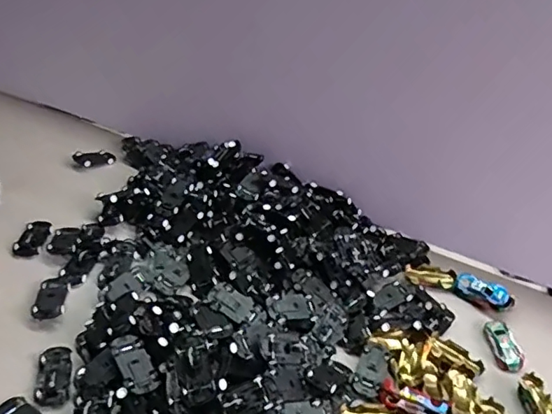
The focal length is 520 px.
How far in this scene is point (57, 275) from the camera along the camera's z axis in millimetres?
608

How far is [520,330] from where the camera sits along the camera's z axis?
0.618m

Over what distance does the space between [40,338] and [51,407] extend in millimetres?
81

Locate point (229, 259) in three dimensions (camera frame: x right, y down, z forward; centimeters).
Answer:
(-5.6, 6.3, 63.4)

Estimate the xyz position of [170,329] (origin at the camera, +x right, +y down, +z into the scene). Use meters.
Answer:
(-0.103, 0.120, 0.511)

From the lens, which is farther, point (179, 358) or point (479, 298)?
point (479, 298)

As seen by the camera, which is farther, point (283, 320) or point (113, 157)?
point (113, 157)

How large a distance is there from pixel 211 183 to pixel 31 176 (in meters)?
0.262

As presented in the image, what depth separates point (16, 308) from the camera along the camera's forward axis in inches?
22.18

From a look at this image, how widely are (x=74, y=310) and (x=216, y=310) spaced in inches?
6.14

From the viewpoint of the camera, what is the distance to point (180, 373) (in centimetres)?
48.3

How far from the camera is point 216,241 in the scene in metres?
0.638

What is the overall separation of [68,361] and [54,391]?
3.6 cm

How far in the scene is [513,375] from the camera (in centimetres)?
56.8

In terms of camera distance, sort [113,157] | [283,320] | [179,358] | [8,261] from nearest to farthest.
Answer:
[179,358]
[283,320]
[8,261]
[113,157]

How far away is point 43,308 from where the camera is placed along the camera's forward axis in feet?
1.820

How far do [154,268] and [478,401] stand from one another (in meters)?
0.383

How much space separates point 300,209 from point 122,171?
0.285 meters

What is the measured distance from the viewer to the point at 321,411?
1.614 ft

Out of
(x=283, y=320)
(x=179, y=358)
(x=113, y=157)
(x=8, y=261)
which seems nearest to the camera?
(x=179, y=358)

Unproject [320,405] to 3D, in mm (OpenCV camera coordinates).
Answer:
(43, 188, 498)

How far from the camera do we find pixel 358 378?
21.32 inches

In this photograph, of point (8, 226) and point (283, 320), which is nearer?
point (283, 320)
